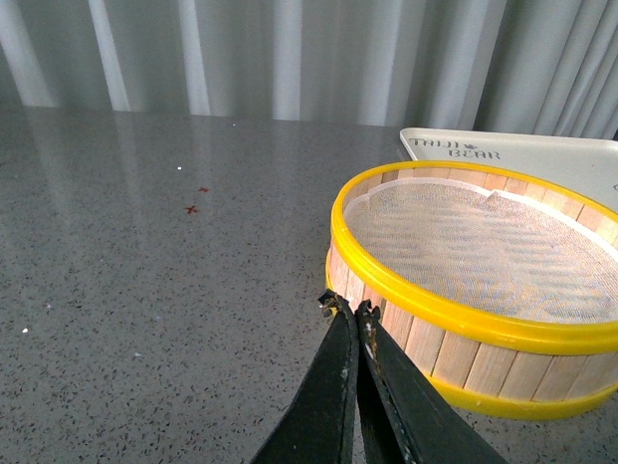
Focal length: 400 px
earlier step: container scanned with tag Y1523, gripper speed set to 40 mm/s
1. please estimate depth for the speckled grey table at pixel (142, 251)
about 0.337 m
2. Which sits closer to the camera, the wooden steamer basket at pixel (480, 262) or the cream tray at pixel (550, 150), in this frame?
the wooden steamer basket
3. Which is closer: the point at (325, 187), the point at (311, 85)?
the point at (325, 187)
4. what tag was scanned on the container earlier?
the scanned tag was Y1523.
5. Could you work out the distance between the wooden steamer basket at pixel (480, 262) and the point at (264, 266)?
about 0.168 m
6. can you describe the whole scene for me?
a dark grey speckled tabletop fills most of the view, with a round, light wood container with yellow bands on the right and a cream tray with lettering behind it. the dark tips of a gripper come in from the bottom, and a grey pleated curtain or panel runs along the back. there are a couple of small red marks on the table too.
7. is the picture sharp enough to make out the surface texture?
yes, it's clear enough to see the fine speckles on the surface.
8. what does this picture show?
a gripper's dark fingers reach over a speckled grey surface next to a round wooden container with yellow rims, with a pale tray behind it.
